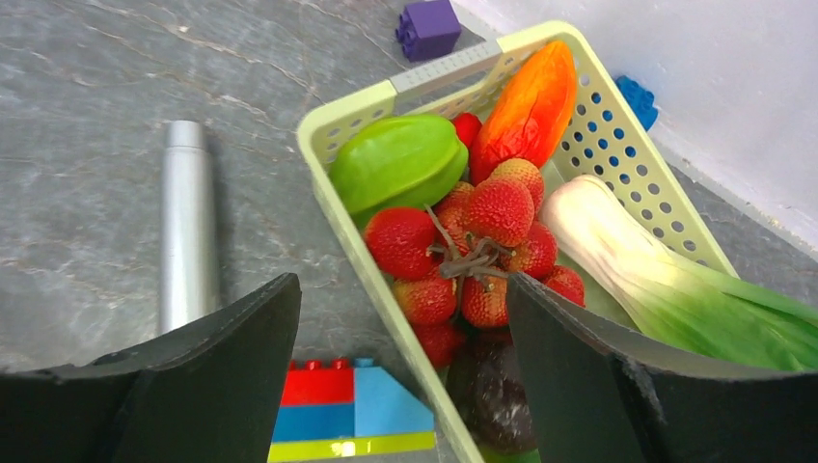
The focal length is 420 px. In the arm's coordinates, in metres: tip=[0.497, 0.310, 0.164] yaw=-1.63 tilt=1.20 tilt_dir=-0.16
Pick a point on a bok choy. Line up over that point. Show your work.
Bok choy: pixel (696, 309)
Where the gripper would land: (352, 318)
Error right in the picture ≈ 0.179 m
Error up in the picture ≈ -0.001 m
Picture right, in the arm's axes = (cos(yaw), sin(yaw)) = (cos(-1.63), sin(-1.63)) = (-0.059, -0.998)
Picture up, in the arm's axes = (-sin(yaw), cos(yaw)) = (0.998, -0.059)
Move = error right × picture right + error up × picture up = 0.179 × (-0.059, -0.998) + (-0.001) × (0.998, -0.059) = (-0.012, -0.179) m
Goal = tip + move = (0.497, 0.310) + (-0.012, -0.179) = (0.485, 0.131) m
Length of the move = √((-0.012)² + (-0.179)²) = 0.179 m
Lined up already (within 0.02 m)? 0.179 ≥ 0.02, so no
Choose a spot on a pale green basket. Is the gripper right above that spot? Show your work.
Pale green basket: pixel (629, 164)
Where the gripper would land: (352, 318)
Error right in the picture ≈ 0.180 m
Error up in the picture ≈ 0.102 m
Picture right, in the arm's axes = (cos(yaw), sin(yaw)) = (cos(-1.63), sin(-1.63)) = (-0.059, -0.998)
Picture up, in the arm's axes = (-sin(yaw), cos(yaw)) = (0.998, -0.059)
Move = error right × picture right + error up × picture up = 0.180 × (-0.059, -0.998) + 0.102 × (0.998, -0.059) = (0.091, -0.186) m
Goal = tip + move = (0.497, 0.310) + (0.091, -0.186) = (0.588, 0.124) m
Length of the move = √(0.091² + (-0.186)²) = 0.207 m
Lined up (within 0.02 m)? 0.207 ≥ 0.02, so no
